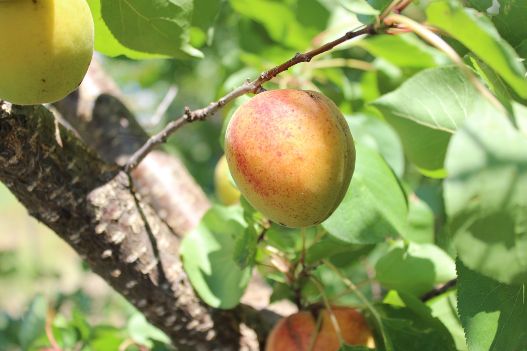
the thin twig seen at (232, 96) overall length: 3.9 in.
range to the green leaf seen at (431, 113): 8.5 in.
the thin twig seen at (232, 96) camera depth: 7.1 in.
